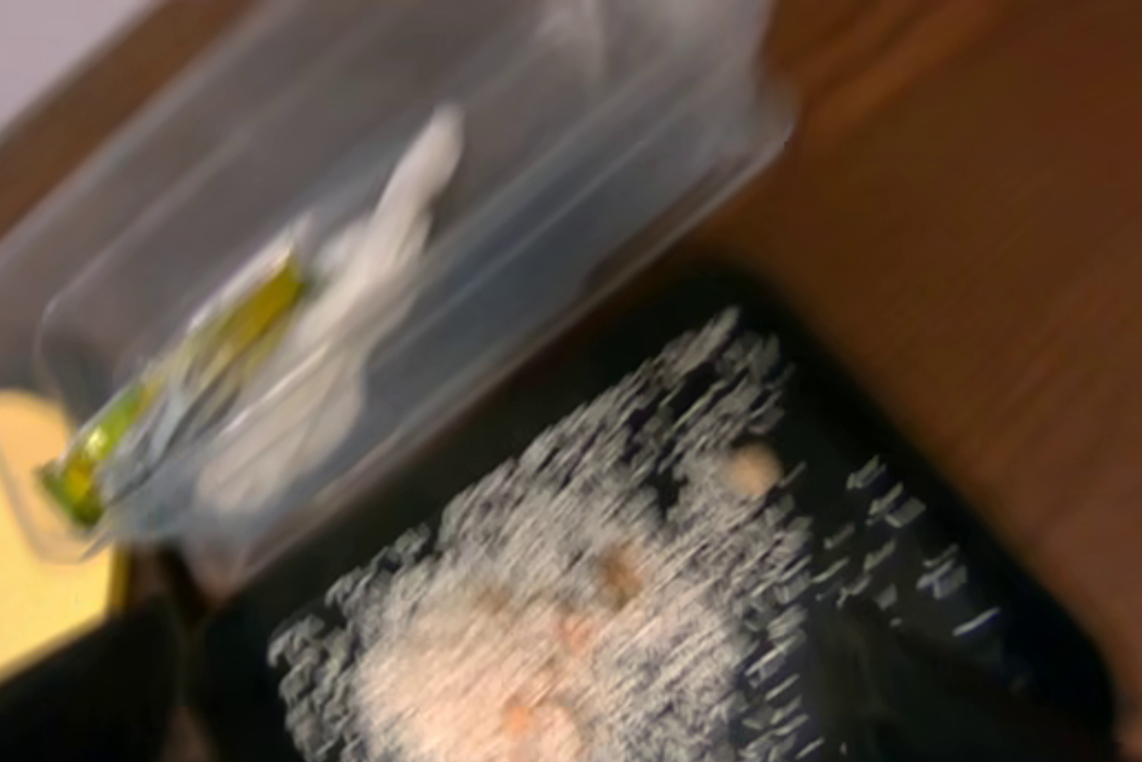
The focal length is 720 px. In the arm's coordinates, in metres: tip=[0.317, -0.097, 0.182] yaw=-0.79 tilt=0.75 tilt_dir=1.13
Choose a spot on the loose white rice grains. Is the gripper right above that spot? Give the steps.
Loose white rice grains: pixel (566, 641)
Spot straight below the gripper: (646, 615)
Gap right in the image: about -0.031 m
Gap up in the image: about -0.010 m
Image right, in the arm's axes = (cos(yaw), sin(yaw)) = (cos(-0.79), sin(-0.79)) = (0.704, -0.710)
Image up, in the arm's axes = (-sin(yaw), cos(yaw)) = (0.710, 0.704)
Move = gap right * image right + gap up * image up = -0.031 * (0.704, -0.710) + (-0.010) * (0.710, 0.704) = (-0.029, 0.015) m
Target = tip + move = (0.317, -0.097) + (-0.029, 0.015) = (0.288, -0.082) m
Length of the move = sqrt((-0.029)^2 + 0.015^2) = 0.033 m
Lined up (within 0.02 m)? 0.033 >= 0.02, so no
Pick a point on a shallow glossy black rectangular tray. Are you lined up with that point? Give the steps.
Shallow glossy black rectangular tray: pixel (944, 551)
Spot straight below the gripper: (646, 615)
Gap right in the image: about 0.103 m
Gap up in the image: about 0.023 m
Image right, in the arm's axes = (cos(yaw), sin(yaw)) = (cos(-0.79), sin(-0.79)) = (0.704, -0.710)
Image up, in the arm's axes = (-sin(yaw), cos(yaw)) = (0.710, 0.704)
Move = gap right * image right + gap up * image up = 0.103 * (0.704, -0.710) + 0.023 * (0.710, 0.704) = (0.089, -0.057) m
Target = tip + move = (0.317, -0.097) + (0.089, -0.057) = (0.406, -0.154) m
Length of the move = sqrt(0.089^2 + (-0.057)^2) = 0.106 m
Lined up (within 0.02 m)? 0.106 >= 0.02, so no
